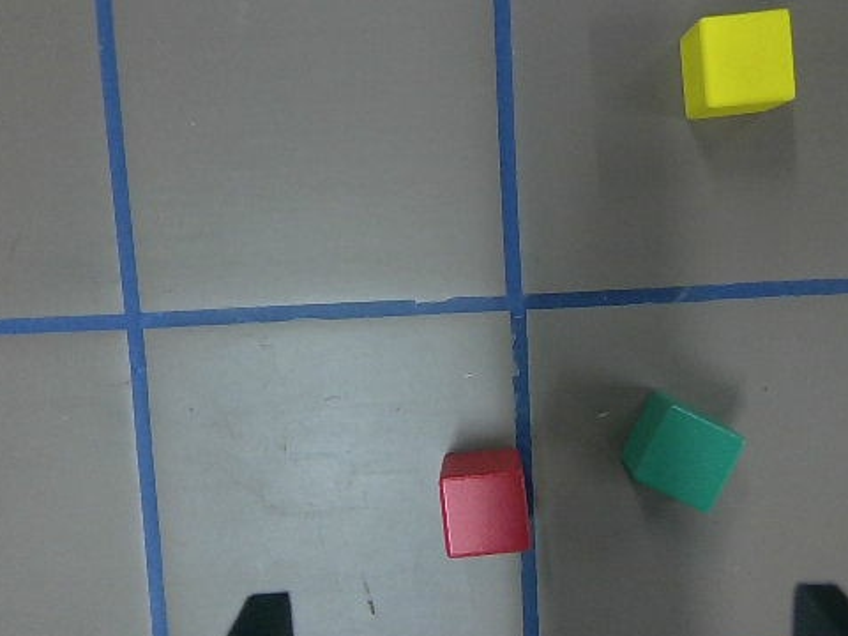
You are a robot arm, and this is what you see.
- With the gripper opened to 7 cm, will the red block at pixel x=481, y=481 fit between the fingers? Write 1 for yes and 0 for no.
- 1
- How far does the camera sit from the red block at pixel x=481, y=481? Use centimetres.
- about 46.8 cm
